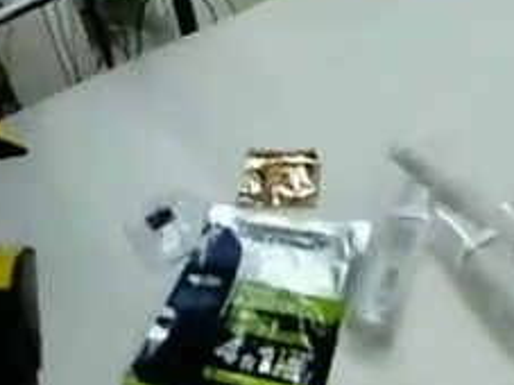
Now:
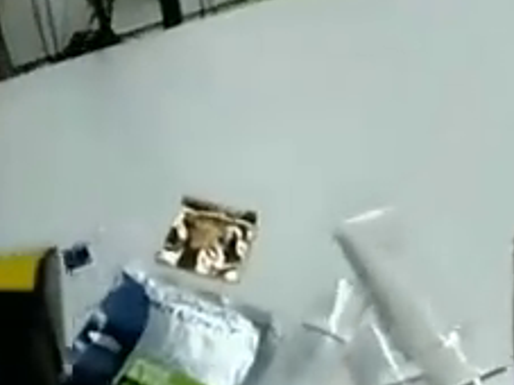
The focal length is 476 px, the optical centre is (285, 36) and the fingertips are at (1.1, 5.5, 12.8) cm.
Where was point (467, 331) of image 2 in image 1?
out of view
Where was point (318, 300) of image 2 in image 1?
[390, 203]
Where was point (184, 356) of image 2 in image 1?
[284, 274]
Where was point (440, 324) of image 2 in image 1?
[500, 197]
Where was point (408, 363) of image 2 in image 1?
[482, 229]
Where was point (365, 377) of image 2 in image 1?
[447, 254]
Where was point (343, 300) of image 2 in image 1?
[415, 192]
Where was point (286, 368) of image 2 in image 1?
[384, 249]
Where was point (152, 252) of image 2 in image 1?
[232, 198]
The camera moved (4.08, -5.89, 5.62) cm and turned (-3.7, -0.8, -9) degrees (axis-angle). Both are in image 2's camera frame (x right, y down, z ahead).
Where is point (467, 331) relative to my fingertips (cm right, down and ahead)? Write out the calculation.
In image 1: out of view, so can't triangulate
Estimated depth: about 22.0 cm
Right of the camera: about 10.4 cm
Down from the camera: about 17.0 cm
Offset = (right, down, depth) - fingertips = (10.4, 17.0, 22.0) - (1.1, 5.5, 12.8) = (9.3, 11.5, 9.2) cm
Is that point where the fingertips would close? no
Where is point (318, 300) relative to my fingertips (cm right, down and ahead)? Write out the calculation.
In image 1: (390, 203)
Lens distortion: too large to triangulate
Estimated depth: about 27.7 cm
Right of the camera: about 2.1 cm
Down from the camera: about 17.3 cm
Offset = (right, down, depth) - fingertips = (2.1, 17.3, 27.7) - (1.1, 5.5, 12.8) = (1.0, 11.8, 14.9) cm
Is that point where the fingertips would close? no
